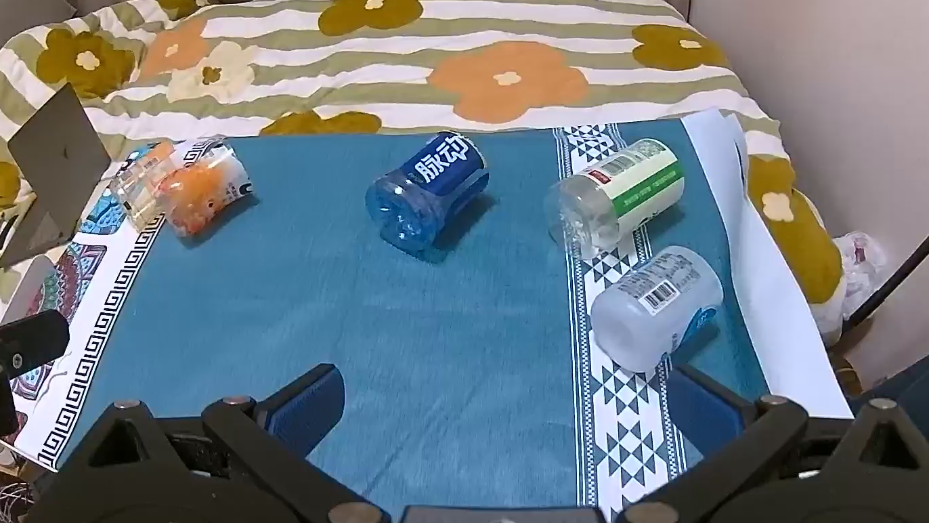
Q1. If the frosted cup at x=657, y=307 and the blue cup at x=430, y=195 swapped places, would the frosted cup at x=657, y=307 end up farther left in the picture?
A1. Yes.

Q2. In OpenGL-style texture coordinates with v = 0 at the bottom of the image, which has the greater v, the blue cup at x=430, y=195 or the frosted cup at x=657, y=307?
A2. The blue cup.

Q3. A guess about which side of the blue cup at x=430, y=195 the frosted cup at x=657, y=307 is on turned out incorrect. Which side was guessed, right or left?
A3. Left.

